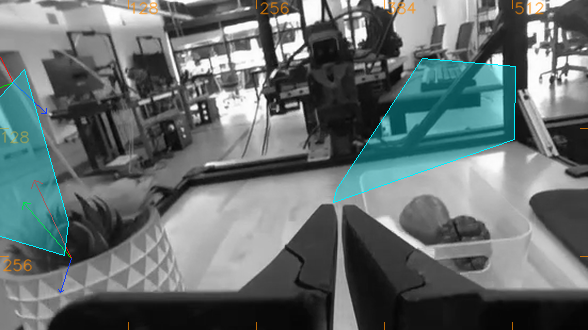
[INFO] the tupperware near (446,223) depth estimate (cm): 39
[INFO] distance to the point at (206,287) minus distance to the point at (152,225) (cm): 10
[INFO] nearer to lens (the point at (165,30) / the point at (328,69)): point at (328,69)
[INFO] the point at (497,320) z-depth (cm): 3
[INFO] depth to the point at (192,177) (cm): 83
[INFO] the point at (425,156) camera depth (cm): 73
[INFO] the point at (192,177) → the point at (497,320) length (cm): 84
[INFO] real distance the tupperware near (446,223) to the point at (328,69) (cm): 30
